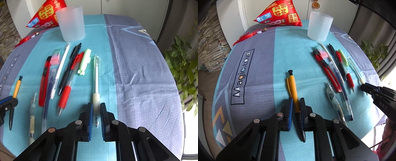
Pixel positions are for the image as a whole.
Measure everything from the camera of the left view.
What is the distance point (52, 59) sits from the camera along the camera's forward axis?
0.172 metres

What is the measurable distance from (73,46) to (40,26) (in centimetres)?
24.5

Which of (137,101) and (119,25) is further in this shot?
(119,25)

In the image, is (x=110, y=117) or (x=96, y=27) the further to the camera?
(x=96, y=27)

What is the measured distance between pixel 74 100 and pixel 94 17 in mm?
376

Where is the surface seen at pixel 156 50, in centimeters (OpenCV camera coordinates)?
(16.3, -8.6, 20.1)

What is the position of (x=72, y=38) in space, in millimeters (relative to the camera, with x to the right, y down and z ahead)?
(-71, -115, 215)

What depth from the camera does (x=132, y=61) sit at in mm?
176

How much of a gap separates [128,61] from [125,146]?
0.526 feet

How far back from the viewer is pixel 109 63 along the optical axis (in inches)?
6.77

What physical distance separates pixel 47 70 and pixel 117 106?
15.1cm

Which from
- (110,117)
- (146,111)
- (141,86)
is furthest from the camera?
(141,86)

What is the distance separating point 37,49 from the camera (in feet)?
0.716

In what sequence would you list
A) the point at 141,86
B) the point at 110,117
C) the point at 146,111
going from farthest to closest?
the point at 141,86 → the point at 146,111 → the point at 110,117

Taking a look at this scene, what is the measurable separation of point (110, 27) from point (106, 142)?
1.031ft

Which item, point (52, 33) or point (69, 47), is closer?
point (69, 47)

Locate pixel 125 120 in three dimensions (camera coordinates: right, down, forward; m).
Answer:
(0.040, 0.058, 0.114)

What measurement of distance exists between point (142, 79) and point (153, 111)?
2.40 inches

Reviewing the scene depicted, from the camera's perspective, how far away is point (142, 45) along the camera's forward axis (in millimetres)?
211

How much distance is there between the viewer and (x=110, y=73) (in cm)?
15.9

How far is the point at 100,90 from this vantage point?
140 millimetres

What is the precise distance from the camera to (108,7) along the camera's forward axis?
0.464 meters

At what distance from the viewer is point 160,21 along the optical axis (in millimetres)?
484
